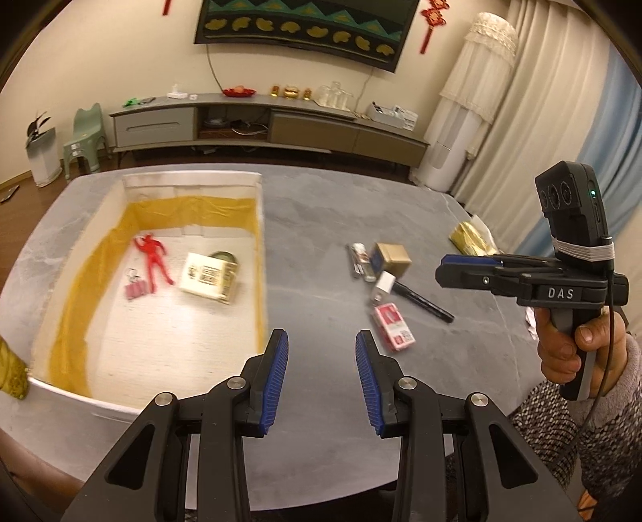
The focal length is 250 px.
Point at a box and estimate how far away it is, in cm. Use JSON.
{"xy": [386, 258], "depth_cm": 37.3}
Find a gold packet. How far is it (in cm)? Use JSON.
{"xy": [466, 238], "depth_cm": 50.7}
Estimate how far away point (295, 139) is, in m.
1.417
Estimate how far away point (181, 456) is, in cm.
5.3
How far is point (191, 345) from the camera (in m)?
0.258
